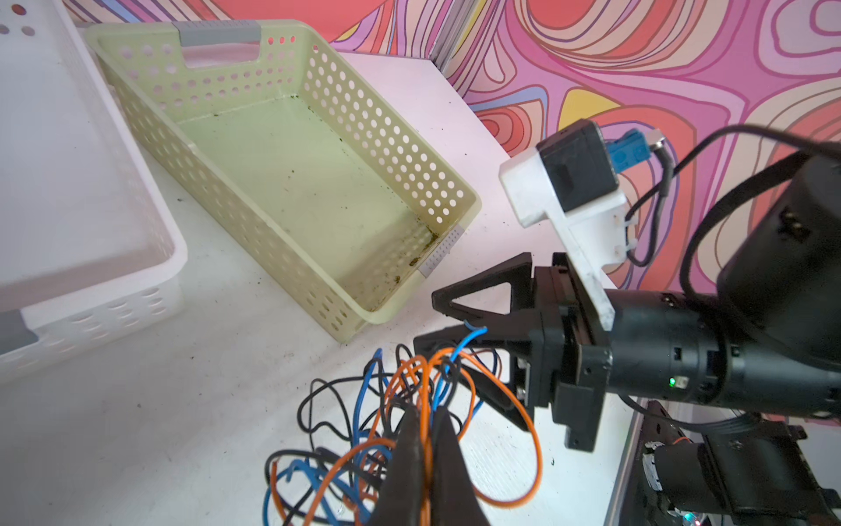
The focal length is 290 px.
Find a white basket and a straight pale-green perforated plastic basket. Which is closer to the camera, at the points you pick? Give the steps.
White basket: at (92, 242), depth: about 21.6 cm
Straight pale-green perforated plastic basket: at (296, 156), depth: about 34.9 cm
Depths: 21.6 < 34.9
Closer to the camera: white basket
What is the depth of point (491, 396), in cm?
17.2
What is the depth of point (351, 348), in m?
0.273
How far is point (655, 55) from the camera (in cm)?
47.1
